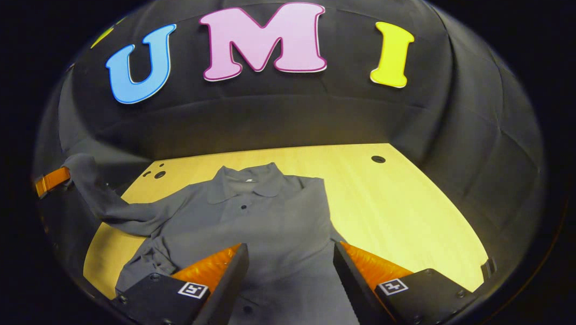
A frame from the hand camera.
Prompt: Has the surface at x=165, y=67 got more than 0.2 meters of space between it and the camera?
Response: Yes

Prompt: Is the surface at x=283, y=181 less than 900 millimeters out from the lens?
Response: Yes

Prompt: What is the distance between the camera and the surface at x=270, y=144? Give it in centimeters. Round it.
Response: 66 centimeters

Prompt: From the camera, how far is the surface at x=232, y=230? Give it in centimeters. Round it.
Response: 33 centimeters

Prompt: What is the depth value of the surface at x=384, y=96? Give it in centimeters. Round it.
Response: 52 centimeters

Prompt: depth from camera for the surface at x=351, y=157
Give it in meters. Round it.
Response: 0.61 meters

